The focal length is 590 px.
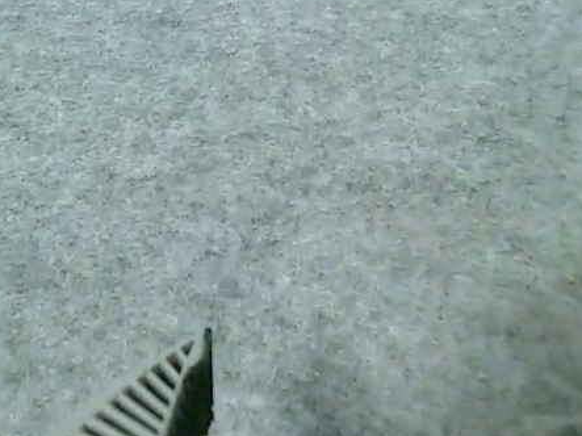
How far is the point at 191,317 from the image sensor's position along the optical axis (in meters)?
0.198

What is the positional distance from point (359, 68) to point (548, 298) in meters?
0.124

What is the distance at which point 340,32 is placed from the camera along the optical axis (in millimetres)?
276

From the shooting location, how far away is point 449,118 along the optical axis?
24.2cm

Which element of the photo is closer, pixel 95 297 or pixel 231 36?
pixel 95 297

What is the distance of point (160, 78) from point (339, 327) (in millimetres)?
143

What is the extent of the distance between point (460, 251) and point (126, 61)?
0.172 m

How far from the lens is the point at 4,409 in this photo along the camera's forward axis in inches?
7.22

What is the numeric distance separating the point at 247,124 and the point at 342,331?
3.92 inches

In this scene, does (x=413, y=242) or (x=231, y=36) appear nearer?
(x=413, y=242)

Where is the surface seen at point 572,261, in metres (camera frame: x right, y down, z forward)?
(0.093, 0.015, 0.202)

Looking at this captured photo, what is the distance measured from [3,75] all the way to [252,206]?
0.145 metres

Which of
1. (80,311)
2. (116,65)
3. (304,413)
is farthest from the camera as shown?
(116,65)

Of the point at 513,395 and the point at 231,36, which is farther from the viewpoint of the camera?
the point at 231,36

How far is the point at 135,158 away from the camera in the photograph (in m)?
0.239

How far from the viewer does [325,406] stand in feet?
0.585

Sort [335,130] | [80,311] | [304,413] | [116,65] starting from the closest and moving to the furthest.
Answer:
[304,413] < [80,311] < [335,130] < [116,65]

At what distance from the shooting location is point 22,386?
0.187 metres

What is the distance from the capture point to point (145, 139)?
0.803 ft

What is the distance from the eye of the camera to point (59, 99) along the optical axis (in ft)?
0.860

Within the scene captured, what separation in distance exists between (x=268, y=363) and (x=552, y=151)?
133mm

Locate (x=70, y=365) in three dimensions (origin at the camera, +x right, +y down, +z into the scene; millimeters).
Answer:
(-73, 49, 191)

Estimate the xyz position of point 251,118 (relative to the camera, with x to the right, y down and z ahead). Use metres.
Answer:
(-0.016, -0.041, 0.248)
